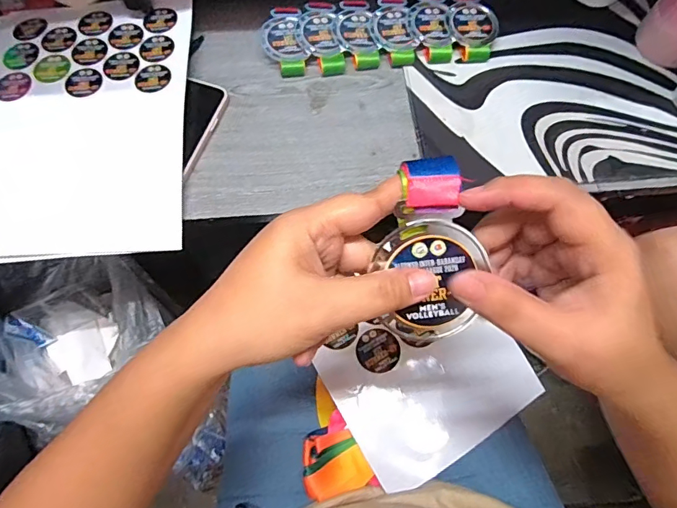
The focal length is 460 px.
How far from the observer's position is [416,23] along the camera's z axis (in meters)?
0.519

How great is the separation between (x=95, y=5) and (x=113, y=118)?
16.4 centimetres

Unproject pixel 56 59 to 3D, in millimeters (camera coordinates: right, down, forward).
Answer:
(-297, -205, 484)

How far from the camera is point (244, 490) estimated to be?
0.474 metres

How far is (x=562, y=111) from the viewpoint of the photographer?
0.501m

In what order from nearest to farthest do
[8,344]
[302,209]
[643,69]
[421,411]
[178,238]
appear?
[302,209], [178,238], [421,411], [643,69], [8,344]

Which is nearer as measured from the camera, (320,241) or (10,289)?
(320,241)

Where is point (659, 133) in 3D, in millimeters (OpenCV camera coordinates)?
(345, -130, 495)

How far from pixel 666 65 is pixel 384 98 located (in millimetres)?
332

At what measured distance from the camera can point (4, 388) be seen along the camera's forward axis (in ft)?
1.754

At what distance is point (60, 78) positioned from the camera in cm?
47.4

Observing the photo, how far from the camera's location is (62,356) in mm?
719

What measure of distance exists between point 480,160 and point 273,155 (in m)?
0.214

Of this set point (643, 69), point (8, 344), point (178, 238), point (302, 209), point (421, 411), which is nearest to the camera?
point (302, 209)

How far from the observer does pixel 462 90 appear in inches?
20.17

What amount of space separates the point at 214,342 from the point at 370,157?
312mm

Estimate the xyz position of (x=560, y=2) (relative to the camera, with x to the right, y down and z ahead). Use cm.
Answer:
(27.8, -31.5, 57.5)

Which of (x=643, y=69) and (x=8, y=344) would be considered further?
(x=8, y=344)

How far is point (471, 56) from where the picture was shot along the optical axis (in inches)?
20.52

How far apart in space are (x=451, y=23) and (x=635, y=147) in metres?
0.240

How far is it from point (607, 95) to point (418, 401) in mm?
397

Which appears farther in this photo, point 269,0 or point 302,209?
point 269,0

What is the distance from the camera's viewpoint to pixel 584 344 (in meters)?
0.214
